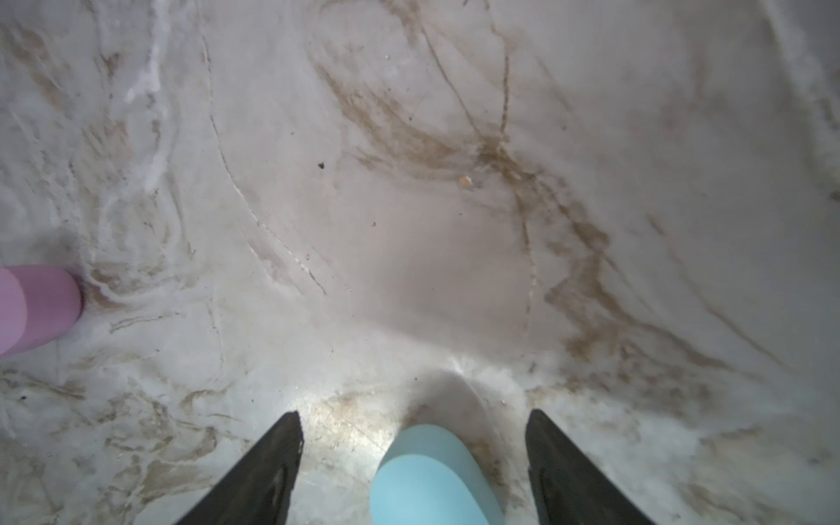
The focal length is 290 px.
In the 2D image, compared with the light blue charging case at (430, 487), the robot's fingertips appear higher.
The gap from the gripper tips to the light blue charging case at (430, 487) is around 24 mm.
